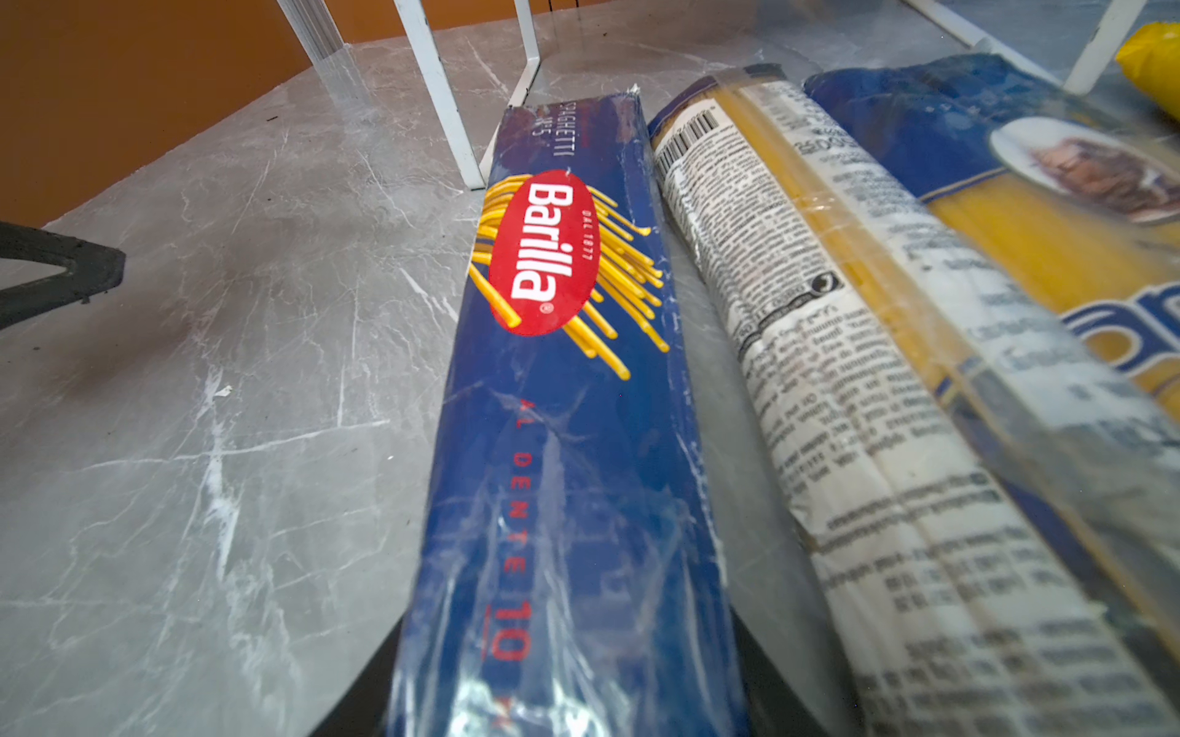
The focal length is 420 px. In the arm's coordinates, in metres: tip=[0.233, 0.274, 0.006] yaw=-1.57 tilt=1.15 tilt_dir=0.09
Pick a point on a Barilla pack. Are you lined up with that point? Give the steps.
Barilla pack: at (562, 446)
Going straight down, the gripper lands at: (571, 593)
Gap right in the image ≈ 0.005 m, after correcting for the viewing angle (in raw pixels, the point is left of the landing spot)
Gap up in the image ≈ 0.017 m
Image right, in the arm's axes = (cos(yaw), sin(yaw)) = (cos(-1.57), sin(-1.57)) = (0.001, -1.000)
Image up, in the arm's axes = (-sin(yaw), cos(yaw)) = (1.000, 0.001)
Move = gap right * image right + gap up * image up = 0.005 * (0.001, -1.000) + 0.017 * (1.000, 0.001) = (0.017, -0.005) m
New position = tip + move = (0.233, 0.274) + (0.017, -0.005) = (0.250, 0.269) m
Length of the move = sqrt(0.017^2 + (-0.005)^2) = 0.018 m
Lined up (within 0.02 m)? 0.018 < 0.02, so yes
